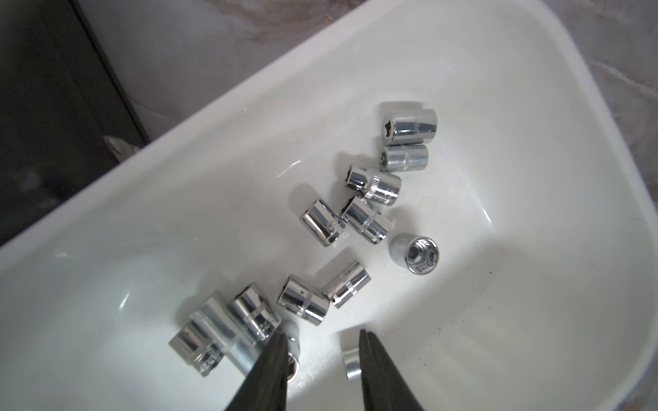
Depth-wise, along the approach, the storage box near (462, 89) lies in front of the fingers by 0.062 m.
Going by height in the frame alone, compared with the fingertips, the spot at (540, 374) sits lower.
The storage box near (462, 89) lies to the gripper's right.
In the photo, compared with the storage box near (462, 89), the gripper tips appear lower.
